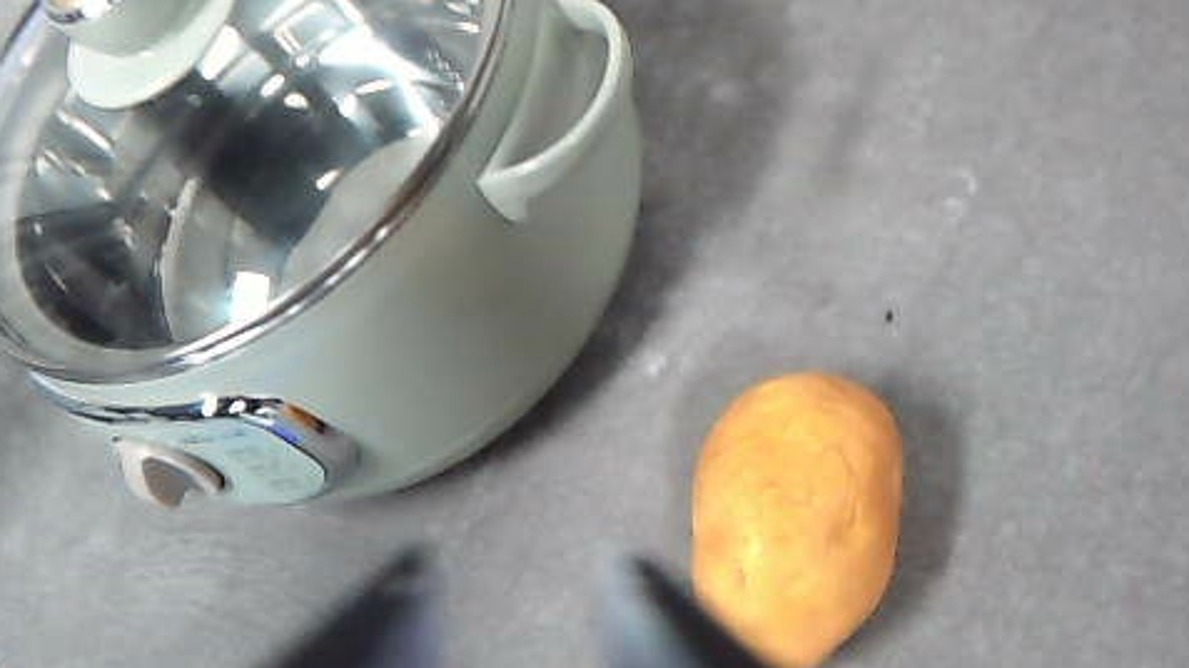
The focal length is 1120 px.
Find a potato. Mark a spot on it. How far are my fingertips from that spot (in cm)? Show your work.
Where the fingertips would meet: at (522, 569), depth ≈ 13.4 cm
Potato: at (796, 517), depth ≈ 31.8 cm
Forward = object depth - fingertip depth = 31.8 - 13.4 = 18.4 cm
Right of the fingertips ≈ 7.7 cm
Down from the fingertips ≈ 2.1 cm
Total distance = sqrt(forward^2 + right^2 + down^2) = sqrt(18.4^2 + 7.7^2 + 2.1^2) = 20.1 cm
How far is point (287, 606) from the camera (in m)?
0.457
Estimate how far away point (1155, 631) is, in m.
0.320
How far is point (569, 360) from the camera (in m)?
0.416
